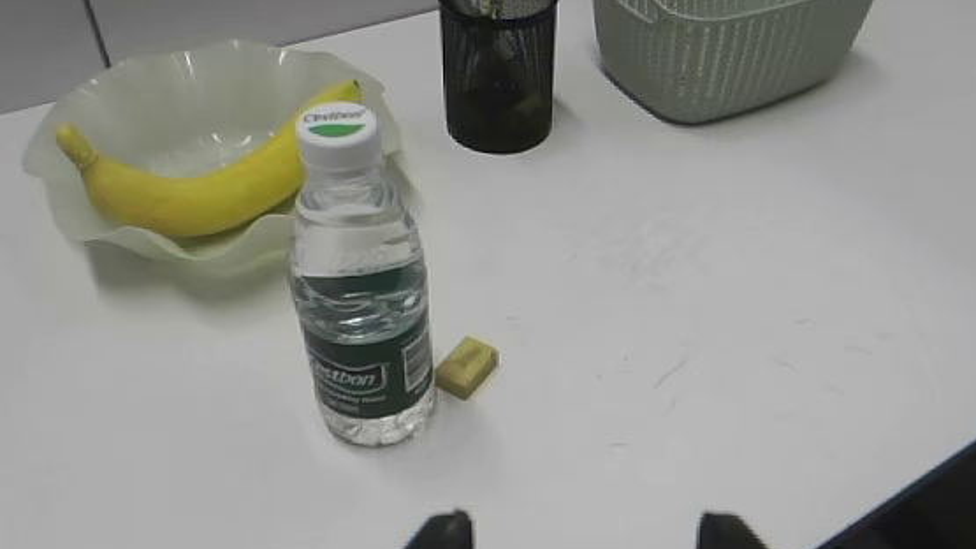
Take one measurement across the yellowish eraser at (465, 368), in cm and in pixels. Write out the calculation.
Real size: about 3.3 cm
Edges: (444, 389), (488, 346)
Size in pixels = sqrt((488 - 444)^2 + (389 - 346)^2) = 62 px
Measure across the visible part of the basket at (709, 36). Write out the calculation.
Real size: about 19.2 cm
Edges: (598, 37), (853, 37)
Size in pixels = 853 - 598 = 255 px
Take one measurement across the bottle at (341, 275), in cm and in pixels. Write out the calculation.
Real size: about 5.6 cm
Edges: (290, 279), (425, 269)
Size in pixels = sqrt((425 - 290)^2 + (279 - 269)^2) = 135 px
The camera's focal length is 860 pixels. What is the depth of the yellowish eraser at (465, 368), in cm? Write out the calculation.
Depth = focal length * real size / size in pixels = 860 * 3.3 / 62 = 45.8 cm
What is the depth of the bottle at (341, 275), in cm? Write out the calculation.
Depth = focal length * real size / size in pixels = 860 * 5.6 / 135 = 35.7 cm
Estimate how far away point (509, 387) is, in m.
0.46
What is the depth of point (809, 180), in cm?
61.3
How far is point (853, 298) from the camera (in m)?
0.53
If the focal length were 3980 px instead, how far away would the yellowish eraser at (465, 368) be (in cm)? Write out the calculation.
Depth = focal length * real size / size in pixels = 3980 * 3.3 / 62 = 211.8 cm
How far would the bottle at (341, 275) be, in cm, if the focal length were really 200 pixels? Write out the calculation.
Depth = focal length * real size / size in pixels = 200 * 5.6 / 135 = 8.3 cm
